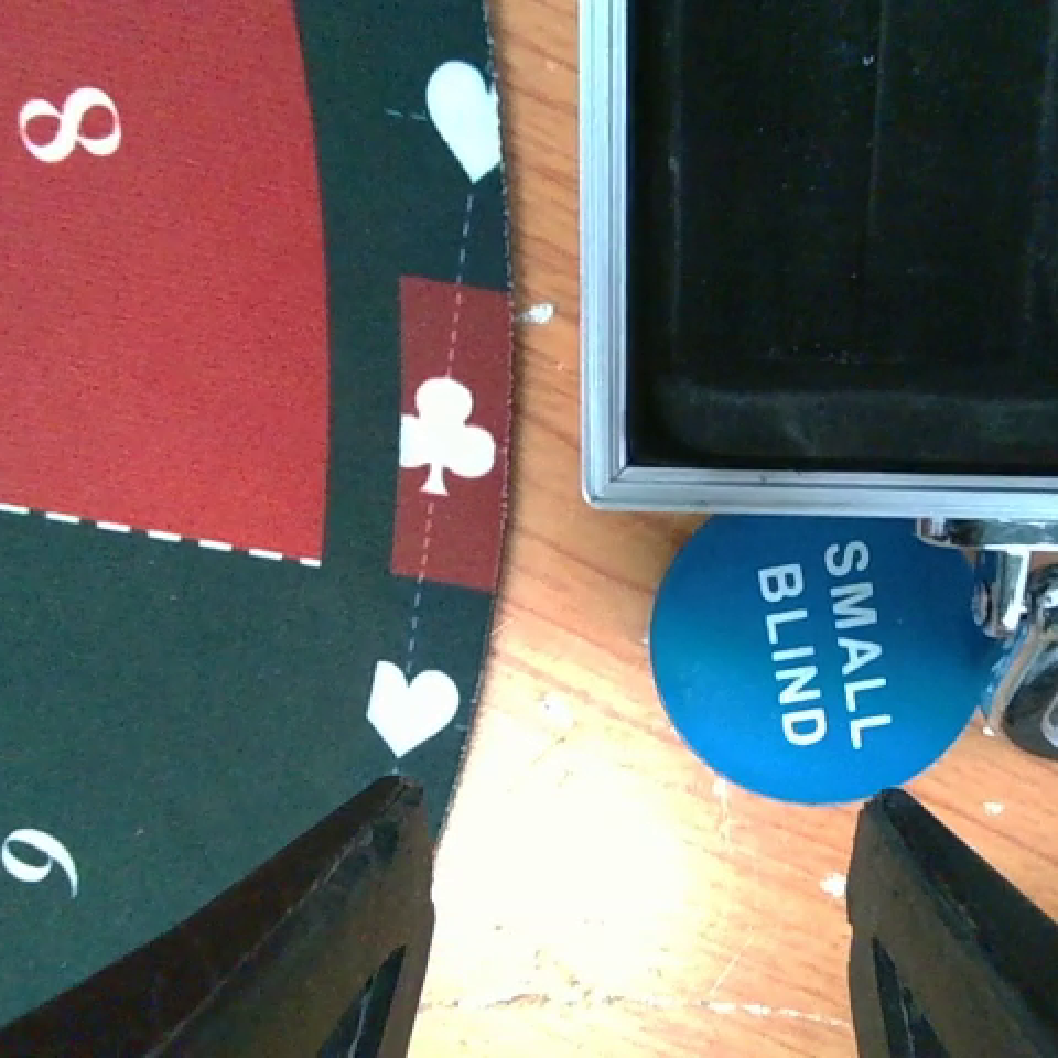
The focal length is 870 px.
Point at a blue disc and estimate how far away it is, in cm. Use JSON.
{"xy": [818, 649], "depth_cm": 12.3}
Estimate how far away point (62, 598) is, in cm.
12.8
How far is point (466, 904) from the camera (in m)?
0.14
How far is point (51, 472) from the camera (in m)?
0.12
